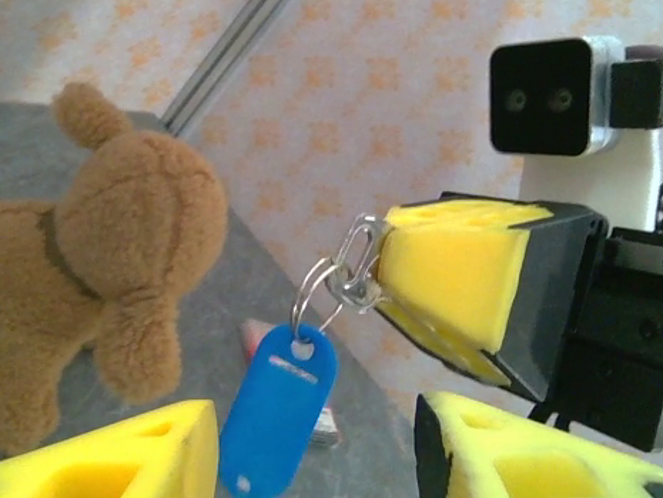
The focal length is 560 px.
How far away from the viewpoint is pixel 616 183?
8.01 inches

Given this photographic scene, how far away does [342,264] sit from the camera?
149mm

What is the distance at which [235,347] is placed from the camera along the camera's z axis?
2.021ft

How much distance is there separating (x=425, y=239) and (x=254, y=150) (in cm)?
73.3

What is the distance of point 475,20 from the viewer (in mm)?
701

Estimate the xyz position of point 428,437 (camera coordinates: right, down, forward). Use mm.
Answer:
(14, 28, 86)

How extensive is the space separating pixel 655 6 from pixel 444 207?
0.609 meters

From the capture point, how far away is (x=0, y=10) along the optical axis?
52.6 cm

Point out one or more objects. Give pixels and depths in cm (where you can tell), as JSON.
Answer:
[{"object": "keyring", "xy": [344, 267]}, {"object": "blue plastic tag", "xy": [277, 421], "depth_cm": 12.5}, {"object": "brown plush dog", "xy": [63, 271], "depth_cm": 35.4}]

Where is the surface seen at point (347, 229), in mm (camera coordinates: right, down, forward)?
(23, -30, 815)

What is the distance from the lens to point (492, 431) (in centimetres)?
7.7

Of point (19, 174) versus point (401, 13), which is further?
point (401, 13)

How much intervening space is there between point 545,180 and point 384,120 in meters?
0.568

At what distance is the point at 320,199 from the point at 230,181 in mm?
158

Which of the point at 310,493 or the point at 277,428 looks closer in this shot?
the point at 277,428

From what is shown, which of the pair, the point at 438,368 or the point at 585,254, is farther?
the point at 438,368

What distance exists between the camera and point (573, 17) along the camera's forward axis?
660 millimetres

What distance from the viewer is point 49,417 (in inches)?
14.98
